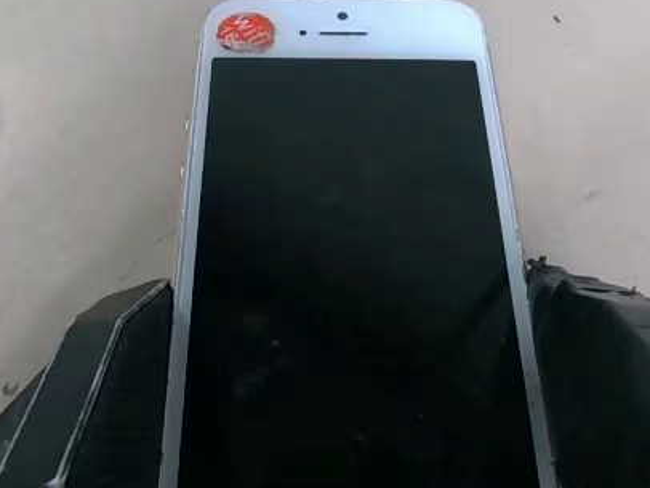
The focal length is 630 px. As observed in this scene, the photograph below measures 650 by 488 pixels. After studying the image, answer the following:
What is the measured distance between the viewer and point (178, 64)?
0.119 meters

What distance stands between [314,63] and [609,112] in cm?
5.7

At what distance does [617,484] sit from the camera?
2.87 inches

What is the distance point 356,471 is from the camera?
0.081m

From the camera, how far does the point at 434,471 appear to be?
8.2 centimetres

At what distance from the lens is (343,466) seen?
0.081m

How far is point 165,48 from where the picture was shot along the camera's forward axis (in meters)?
0.120

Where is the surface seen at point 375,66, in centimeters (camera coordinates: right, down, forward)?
(0.9, -3.2, 11.6)

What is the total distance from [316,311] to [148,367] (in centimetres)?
2.6

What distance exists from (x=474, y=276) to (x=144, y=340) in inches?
1.94

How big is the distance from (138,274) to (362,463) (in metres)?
0.045

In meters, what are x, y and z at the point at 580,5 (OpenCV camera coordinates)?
(0.054, -0.051, 0.137)

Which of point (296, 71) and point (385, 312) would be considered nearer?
point (385, 312)

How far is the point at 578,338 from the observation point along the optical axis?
85 mm

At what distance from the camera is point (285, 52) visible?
4.60 inches

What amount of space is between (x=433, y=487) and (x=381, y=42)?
79 mm

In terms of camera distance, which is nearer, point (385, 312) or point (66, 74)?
point (385, 312)

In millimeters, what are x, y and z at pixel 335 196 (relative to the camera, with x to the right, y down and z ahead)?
(2, -8, 102)

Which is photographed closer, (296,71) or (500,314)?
(500,314)

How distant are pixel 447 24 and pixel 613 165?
0.040 m

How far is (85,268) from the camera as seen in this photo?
0.323 ft
